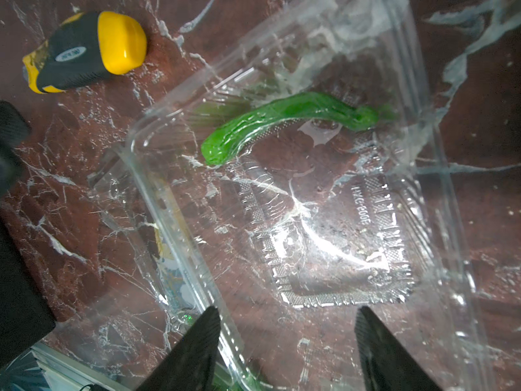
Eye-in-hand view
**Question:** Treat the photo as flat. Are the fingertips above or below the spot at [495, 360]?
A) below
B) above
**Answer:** B

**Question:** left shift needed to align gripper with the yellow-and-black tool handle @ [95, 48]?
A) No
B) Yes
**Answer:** B

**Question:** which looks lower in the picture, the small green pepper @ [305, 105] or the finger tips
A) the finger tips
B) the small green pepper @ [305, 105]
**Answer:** A

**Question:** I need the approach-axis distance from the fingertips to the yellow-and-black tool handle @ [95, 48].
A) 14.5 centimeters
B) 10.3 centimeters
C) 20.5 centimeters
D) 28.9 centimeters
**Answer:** B

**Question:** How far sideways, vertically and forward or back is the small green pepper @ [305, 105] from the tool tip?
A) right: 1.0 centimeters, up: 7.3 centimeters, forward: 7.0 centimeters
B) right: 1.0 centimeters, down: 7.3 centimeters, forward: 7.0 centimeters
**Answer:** A

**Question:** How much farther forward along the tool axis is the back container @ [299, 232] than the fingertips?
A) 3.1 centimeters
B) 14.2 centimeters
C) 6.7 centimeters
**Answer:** C

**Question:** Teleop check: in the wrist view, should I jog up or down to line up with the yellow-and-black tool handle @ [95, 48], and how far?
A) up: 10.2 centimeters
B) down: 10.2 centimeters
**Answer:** A

